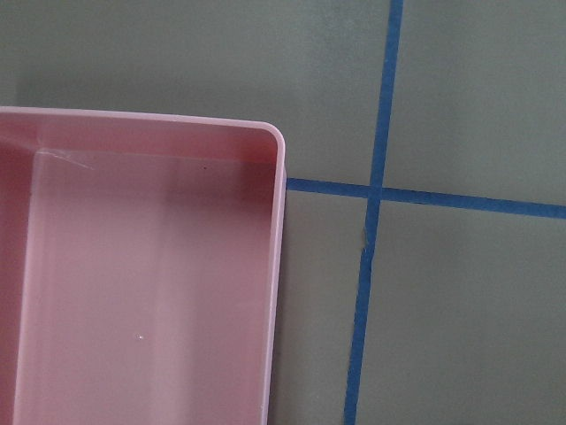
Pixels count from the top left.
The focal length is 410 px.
### For this image, determine the depth of point column 343, row 385.
A. 22.6 cm B. 10.3 cm C. 33.5 cm D. 15.3 cm
C

### From the camera, how far is point column 122, row 230?
A. 19.9 cm B. 35.3 cm C. 62.8 cm
B

### what is distance of point column 525, row 224 to the camera
A. 47.8 cm B. 32.4 cm
B

### What is the true 3D distance from point column 90, row 243 to point column 238, row 112?
A. 17.1 cm B. 11.7 cm C. 5.5 cm D. 8.0 cm
A

### Tell me how far into the scene point column 141, row 220 sits, measured from the camera.
A. 35.2 cm B. 74.3 cm C. 51.1 cm D. 24.2 cm
A

